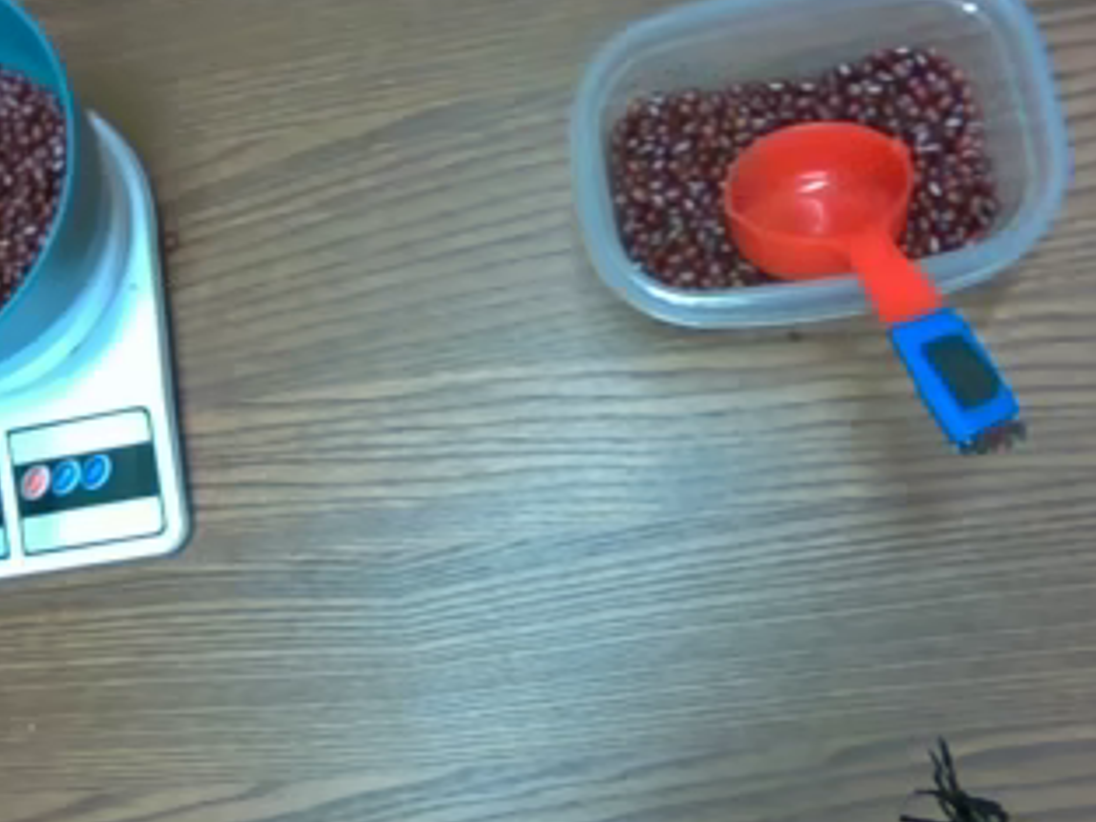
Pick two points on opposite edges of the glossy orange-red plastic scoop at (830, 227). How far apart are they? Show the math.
Physical size ≈ 5.5 cm
Edge pixels: (740, 246), (904, 213)
Apparent size = sqrt((904 - 740)^2 + (246 - 213)^2) = 167 px
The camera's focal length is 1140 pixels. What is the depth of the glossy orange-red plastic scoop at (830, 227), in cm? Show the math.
Distance from the camera = focal length * physical size / apparent size = 1140 * 5.5 / 167 = 37.5 cm
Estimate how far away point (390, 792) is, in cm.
46.2
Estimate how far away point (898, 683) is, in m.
0.43
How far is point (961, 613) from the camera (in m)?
0.43
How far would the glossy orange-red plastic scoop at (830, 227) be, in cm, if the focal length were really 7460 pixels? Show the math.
Distance from the camera = focal length * physical size / apparent size = 7460 * 5.5 / 167 = 245.7 cm
